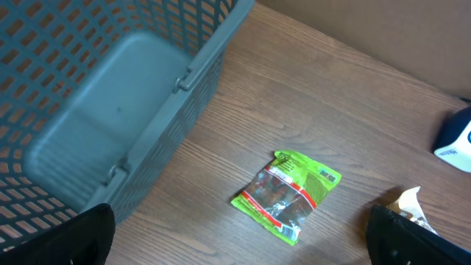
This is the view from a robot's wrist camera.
the green packet aperture needed ... 12.0 cm
range the green packet near (291, 185) to the basket near (112, 62) ... 45.0 cm
